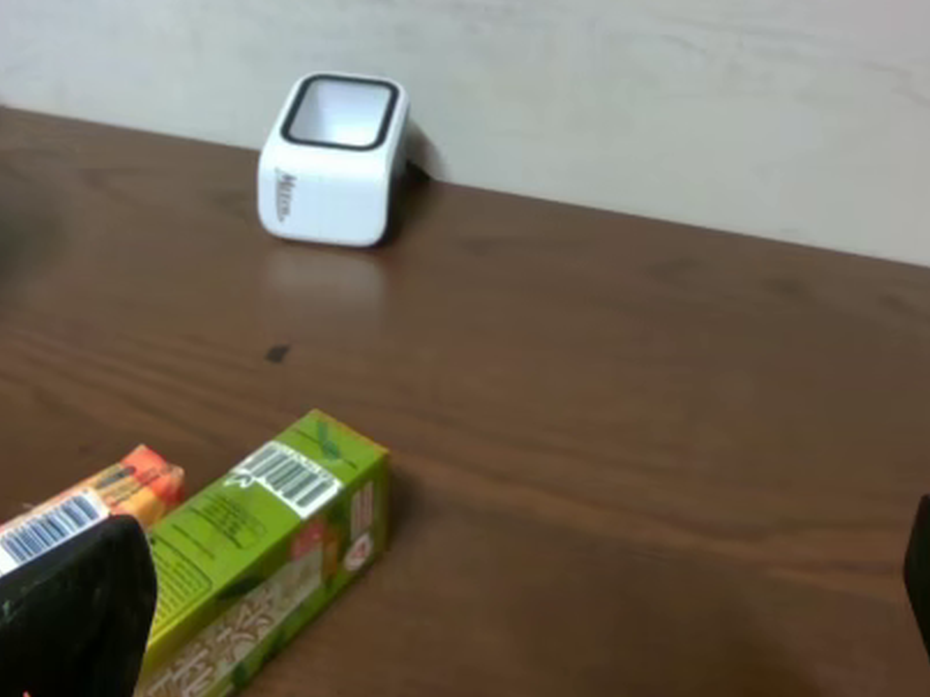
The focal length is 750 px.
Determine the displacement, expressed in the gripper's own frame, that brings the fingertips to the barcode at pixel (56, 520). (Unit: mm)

140mm to the left / 84mm down / 104mm forward

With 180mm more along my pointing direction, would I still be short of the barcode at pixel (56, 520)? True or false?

false

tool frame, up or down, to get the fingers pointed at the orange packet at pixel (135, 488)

down

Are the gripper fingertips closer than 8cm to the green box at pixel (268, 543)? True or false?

false

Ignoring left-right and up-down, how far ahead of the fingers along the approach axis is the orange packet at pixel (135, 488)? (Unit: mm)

121mm

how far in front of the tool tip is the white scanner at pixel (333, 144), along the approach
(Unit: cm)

41.2cm

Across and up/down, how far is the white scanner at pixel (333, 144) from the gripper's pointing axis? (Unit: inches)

4.8in to the left / 1.5in down

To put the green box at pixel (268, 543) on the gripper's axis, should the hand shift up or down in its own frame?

down

